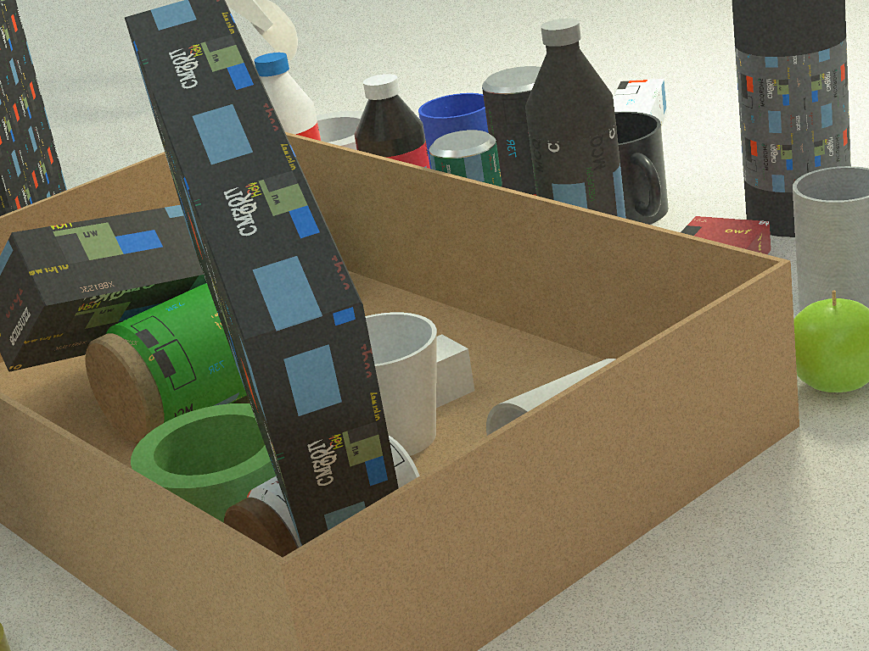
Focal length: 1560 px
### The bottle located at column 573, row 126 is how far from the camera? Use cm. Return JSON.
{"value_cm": 121.0}

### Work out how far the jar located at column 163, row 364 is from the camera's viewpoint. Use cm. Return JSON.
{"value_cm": 108.7}

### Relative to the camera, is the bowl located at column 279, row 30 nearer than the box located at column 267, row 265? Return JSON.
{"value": false}

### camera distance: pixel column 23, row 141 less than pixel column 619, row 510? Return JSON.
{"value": false}

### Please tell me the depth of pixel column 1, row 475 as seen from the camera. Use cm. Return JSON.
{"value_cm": 102.3}

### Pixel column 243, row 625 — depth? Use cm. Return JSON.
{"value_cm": 81.6}

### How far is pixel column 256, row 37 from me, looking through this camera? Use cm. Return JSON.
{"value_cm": 213.4}

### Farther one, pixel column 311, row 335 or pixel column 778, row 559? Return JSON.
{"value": "pixel column 778, row 559"}

